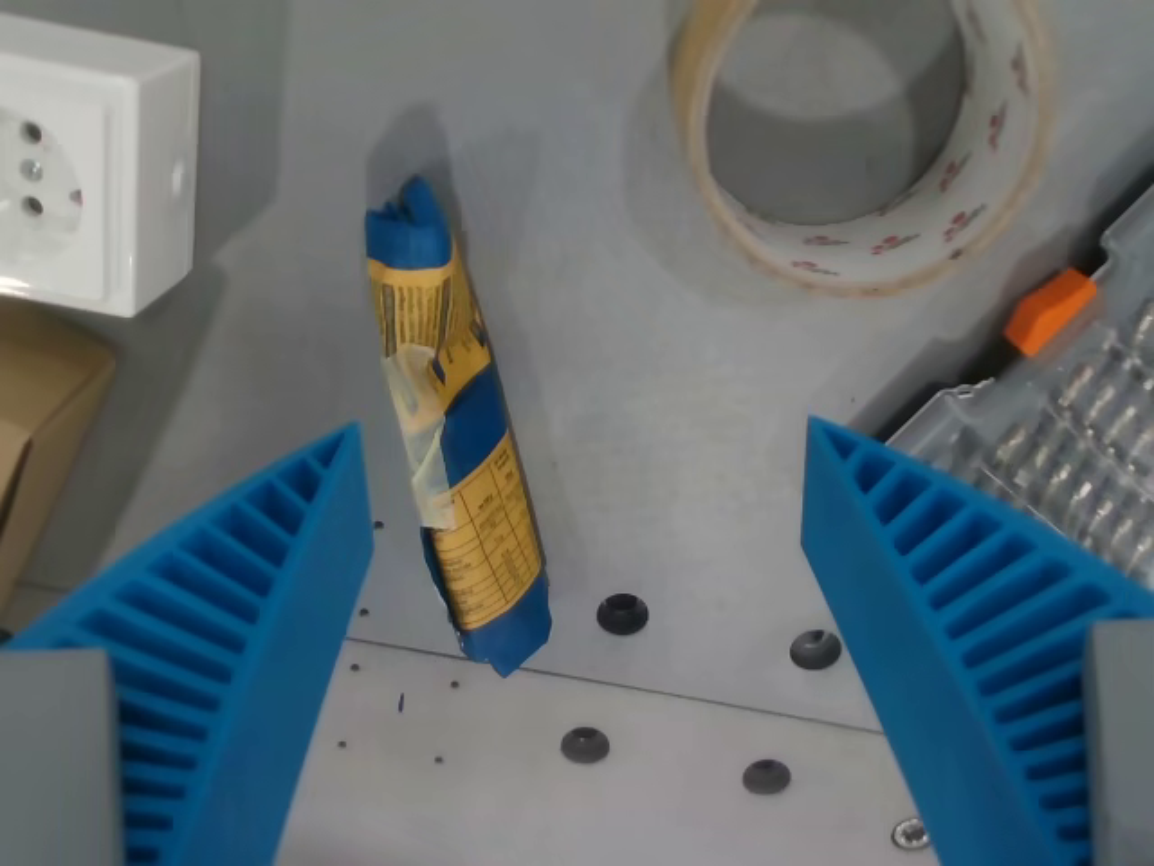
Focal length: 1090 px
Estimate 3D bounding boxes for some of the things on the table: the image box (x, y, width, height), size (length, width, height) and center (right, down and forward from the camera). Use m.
blue and yellow packet: [366, 177, 186, 500], [0.149, 0.030, 0.038], [-0.034, 0.001, 0.329] m

